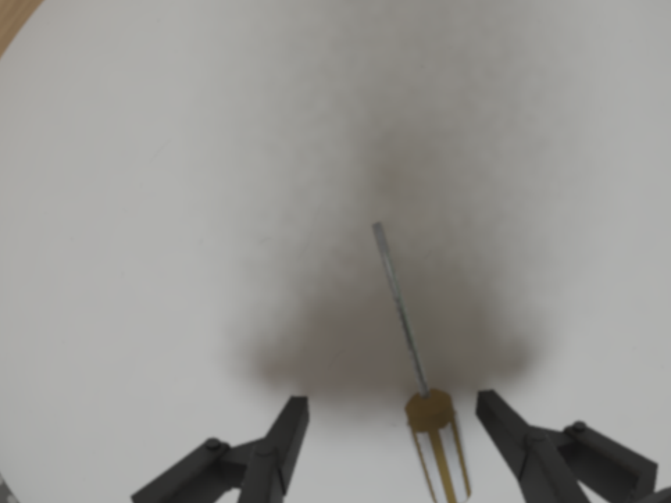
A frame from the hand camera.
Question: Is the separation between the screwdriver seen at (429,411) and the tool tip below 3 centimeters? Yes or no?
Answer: yes

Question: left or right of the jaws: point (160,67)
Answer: left

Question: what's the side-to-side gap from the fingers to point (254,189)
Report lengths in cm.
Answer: left 5.4 centimeters

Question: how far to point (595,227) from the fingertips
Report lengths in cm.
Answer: roughly 11.6 centimeters

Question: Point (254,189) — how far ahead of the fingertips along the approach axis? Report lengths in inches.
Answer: roughly 0.5 inches

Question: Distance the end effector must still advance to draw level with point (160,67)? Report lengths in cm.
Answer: roughly 1.6 centimeters

